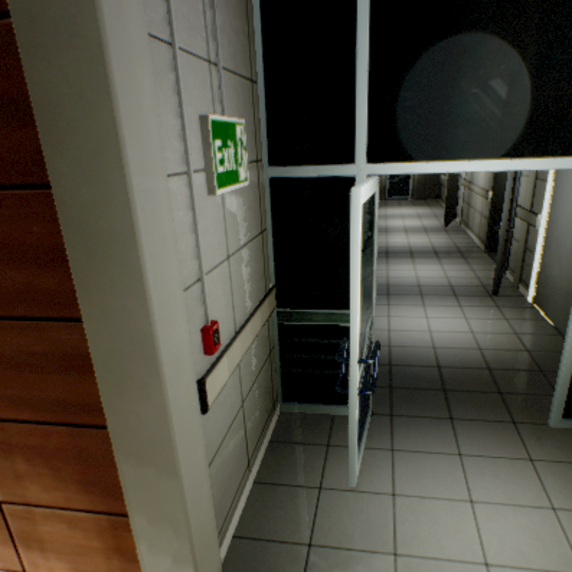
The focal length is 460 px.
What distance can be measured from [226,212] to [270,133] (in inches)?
40.4

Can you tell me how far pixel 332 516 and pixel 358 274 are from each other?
1.55 meters

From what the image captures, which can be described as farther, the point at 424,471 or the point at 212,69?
the point at 424,471

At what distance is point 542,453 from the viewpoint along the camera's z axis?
3.29 metres

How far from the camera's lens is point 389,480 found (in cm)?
309

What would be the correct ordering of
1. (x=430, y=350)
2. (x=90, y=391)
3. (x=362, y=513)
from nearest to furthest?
(x=90, y=391)
(x=362, y=513)
(x=430, y=350)

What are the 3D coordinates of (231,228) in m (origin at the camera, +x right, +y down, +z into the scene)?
(-0.32, -0.32, 2.76)

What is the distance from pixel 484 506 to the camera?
2806 millimetres

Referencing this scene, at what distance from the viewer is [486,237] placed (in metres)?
9.51

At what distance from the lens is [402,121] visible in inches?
128

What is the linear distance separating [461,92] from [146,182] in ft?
7.67

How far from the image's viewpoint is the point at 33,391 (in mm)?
1988

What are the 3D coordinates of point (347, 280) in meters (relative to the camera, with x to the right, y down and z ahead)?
(0.49, -0.03, 3.63)

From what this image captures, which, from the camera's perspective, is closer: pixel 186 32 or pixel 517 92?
pixel 186 32

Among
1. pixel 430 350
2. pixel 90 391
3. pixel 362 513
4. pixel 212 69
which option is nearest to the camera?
pixel 90 391

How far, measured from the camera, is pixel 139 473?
1974 millimetres

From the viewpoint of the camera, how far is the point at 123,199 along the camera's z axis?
1.62m

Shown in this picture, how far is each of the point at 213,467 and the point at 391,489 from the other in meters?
1.32

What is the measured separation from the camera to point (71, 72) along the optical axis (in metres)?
1.54

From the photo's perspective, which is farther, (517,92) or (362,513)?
(517,92)

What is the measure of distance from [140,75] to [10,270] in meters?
0.88

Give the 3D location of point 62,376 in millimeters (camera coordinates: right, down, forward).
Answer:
(-943, 392, 1934)

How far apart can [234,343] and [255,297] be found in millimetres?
717
